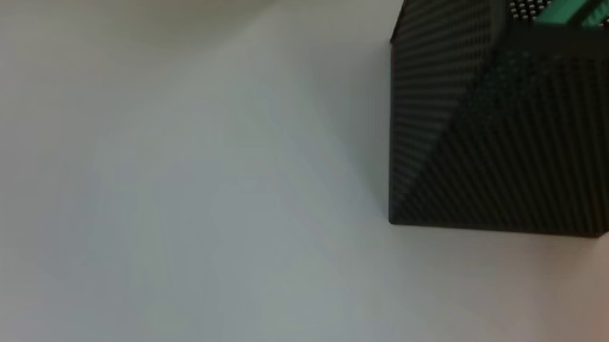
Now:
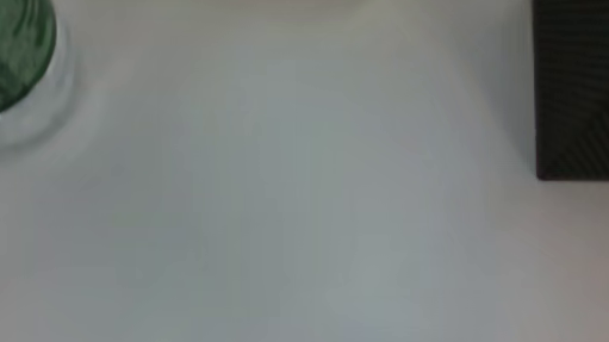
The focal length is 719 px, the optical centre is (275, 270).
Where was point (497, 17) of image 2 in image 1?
[358, 65]
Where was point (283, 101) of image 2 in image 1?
[141, 130]
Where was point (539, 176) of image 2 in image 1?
[390, 221]
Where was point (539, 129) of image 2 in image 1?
[392, 174]
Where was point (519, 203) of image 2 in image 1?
[371, 245]
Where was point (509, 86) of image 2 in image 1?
[366, 131]
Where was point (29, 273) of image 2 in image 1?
out of view
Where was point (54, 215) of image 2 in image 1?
out of view
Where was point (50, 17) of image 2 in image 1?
out of view
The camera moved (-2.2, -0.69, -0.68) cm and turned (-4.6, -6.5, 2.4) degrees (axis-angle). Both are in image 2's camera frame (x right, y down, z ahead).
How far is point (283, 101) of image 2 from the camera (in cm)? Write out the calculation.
Match in image 1: (141, 130)
Lens distortion: small
With the camera's turn undone = (141, 130) rotated by (4.6, 6.5, -2.4) degrees = (215, 76)
Shift in x = 215 - 283 = -68 px
Pixels from centre = 215 - 275 = -60 px
Depth = (focal length * move right - pixels from centre * move ahead) / shift = (719 * (-2.2) - (-60) * (-0.68)) / (-68) = (-1581.8 - 40.8) / (-68) = -1622.6 / (-68) = 23.9 cm
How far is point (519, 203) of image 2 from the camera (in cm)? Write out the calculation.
Match in image 1: (371, 245)
Lens distortion: small
With the camera's turn undone = (371, 245) rotated by (4.6, 6.5, -2.4) degrees = (454, 180)
Shift in x = 454 - 519 = -65 px
Pixels from centre = 454 - 275 = 179 px
Depth = (focal length * move right - pixels from centre * move ahead) / shift = (719 * (-2.2) - 179 * (-0.68)) / (-65) = (-1581.8 - (-121.72)) / (-65) = -1460.08 / (-65) = 22.5 cm
